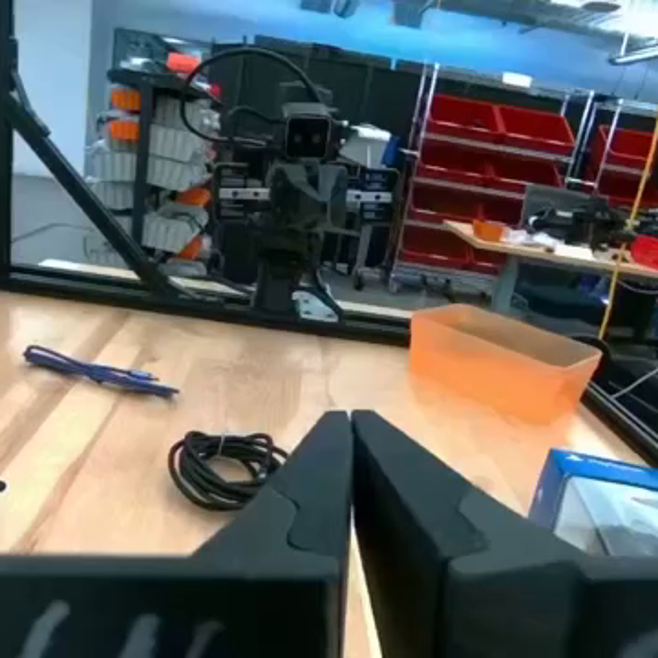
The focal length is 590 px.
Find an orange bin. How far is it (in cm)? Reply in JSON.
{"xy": [503, 362], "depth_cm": 61.1}
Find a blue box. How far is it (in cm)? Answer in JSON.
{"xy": [642, 510], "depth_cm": 34.3}
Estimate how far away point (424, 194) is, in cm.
424.4
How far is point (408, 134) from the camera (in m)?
4.20
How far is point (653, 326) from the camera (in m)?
3.78
